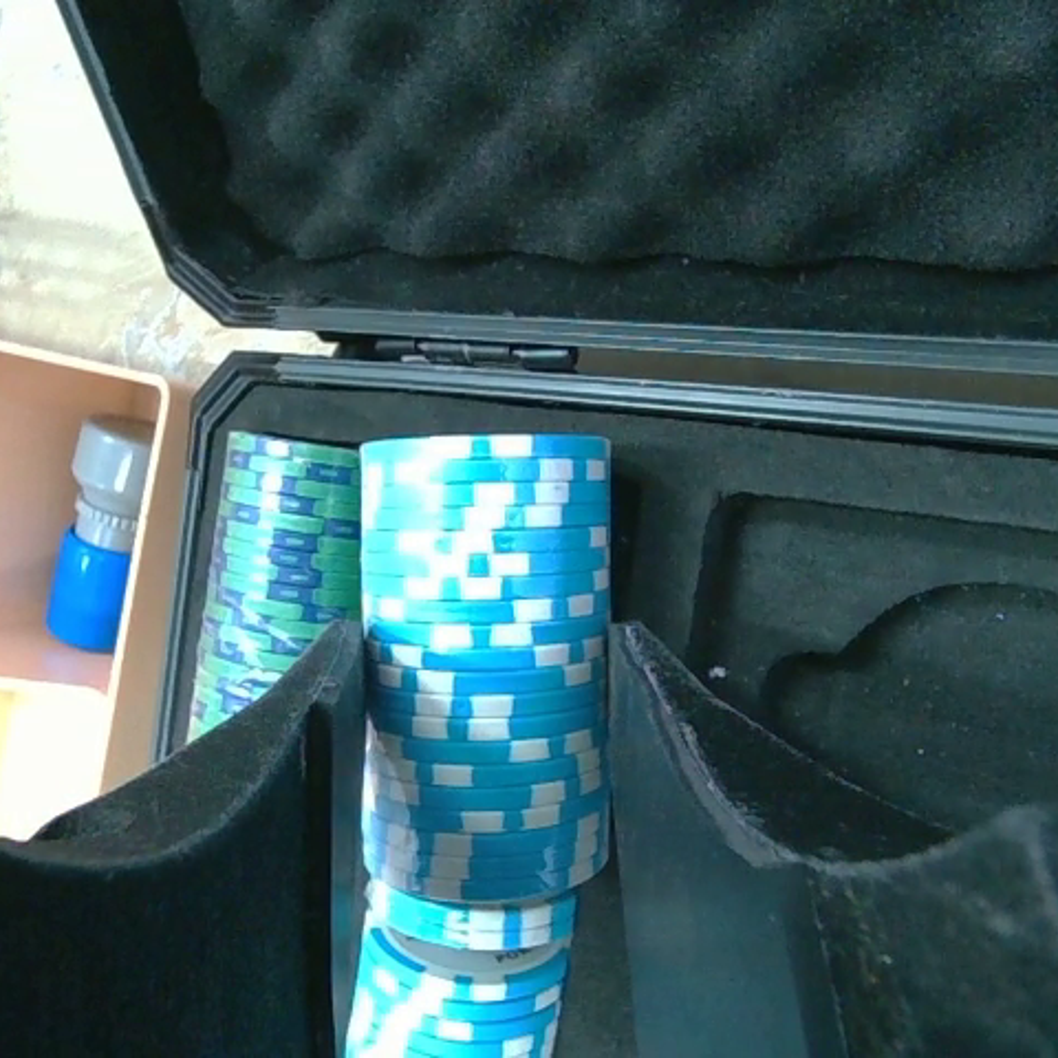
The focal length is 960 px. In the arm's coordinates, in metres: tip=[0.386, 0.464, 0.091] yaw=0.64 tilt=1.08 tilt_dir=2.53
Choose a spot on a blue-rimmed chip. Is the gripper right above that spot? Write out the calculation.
Blue-rimmed chip: pixel (426, 682)
Spot straight below the gripper: (490, 642)
Error right in the picture ≈ -0.001 m
Error up in the picture ≈ -0.006 m
Picture right, in the arm's axes = (cos(yaw), sin(yaw)) = (cos(0.64), sin(0.64)) = (0.802, 0.597)
Picture up, in the arm's axes = (-sin(yaw), cos(yaw)) = (-0.597, 0.802)
Move = error right × picture right + error up × picture up = -0.001 × (0.802, 0.597) + (-0.006) × (-0.597, 0.802) = (0.003, -0.005) m
Target = tip + move = (0.386, 0.464) + (0.003, -0.005) = (0.389, 0.459) m
Distance to move = √(0.003² + (-0.005)²) = 0.006 m
Lined up (within 0.02 m)? 0.006 < 0.02, so yes
